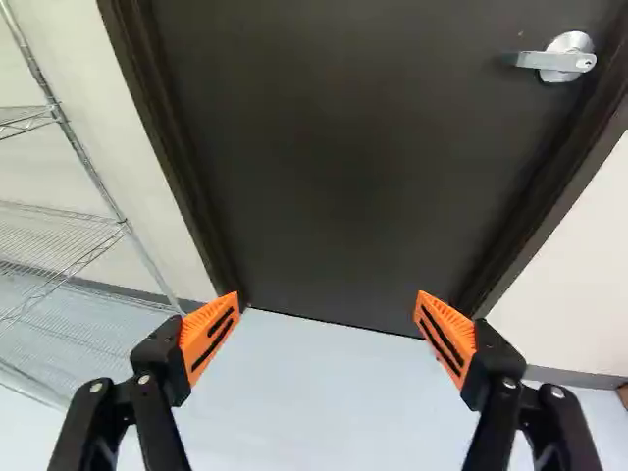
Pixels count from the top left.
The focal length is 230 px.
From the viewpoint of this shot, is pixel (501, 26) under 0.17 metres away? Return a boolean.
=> false
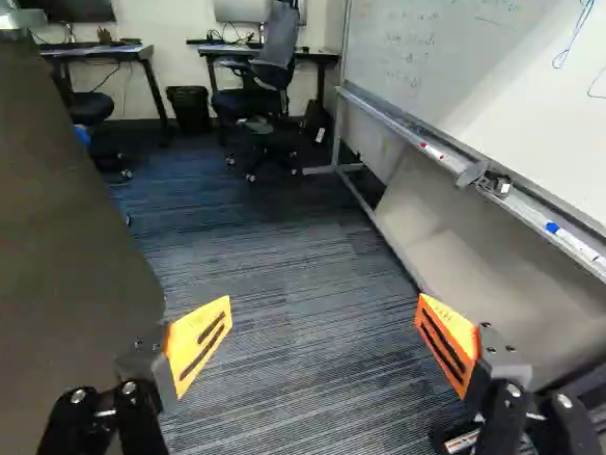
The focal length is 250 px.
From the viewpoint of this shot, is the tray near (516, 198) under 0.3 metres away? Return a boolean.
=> false
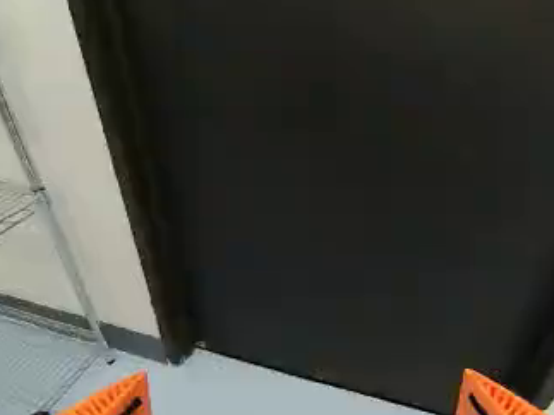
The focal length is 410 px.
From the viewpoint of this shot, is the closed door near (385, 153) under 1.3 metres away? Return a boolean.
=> true
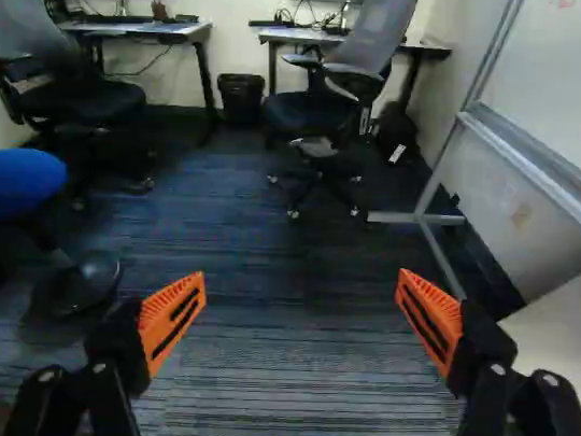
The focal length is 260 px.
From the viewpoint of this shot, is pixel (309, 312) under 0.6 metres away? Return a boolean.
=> false
